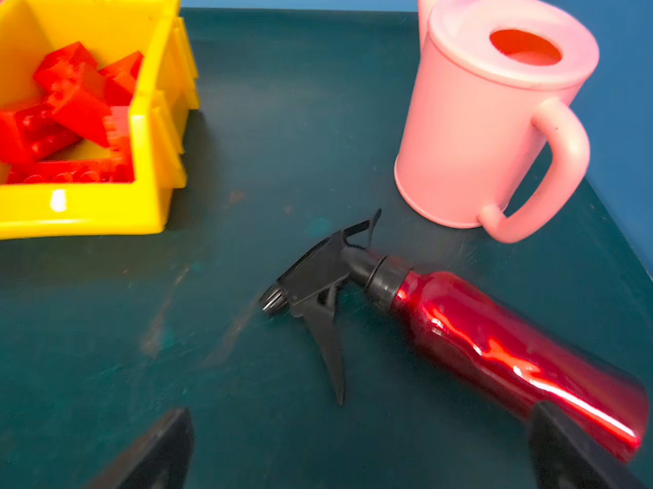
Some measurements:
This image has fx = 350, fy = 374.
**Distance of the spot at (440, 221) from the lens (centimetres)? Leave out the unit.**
25.5

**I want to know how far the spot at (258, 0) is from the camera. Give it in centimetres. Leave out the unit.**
42.0

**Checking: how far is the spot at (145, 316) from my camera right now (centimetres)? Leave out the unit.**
21.9

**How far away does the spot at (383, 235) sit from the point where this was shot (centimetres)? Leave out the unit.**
25.6

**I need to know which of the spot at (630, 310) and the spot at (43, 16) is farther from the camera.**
spot at (43, 16)

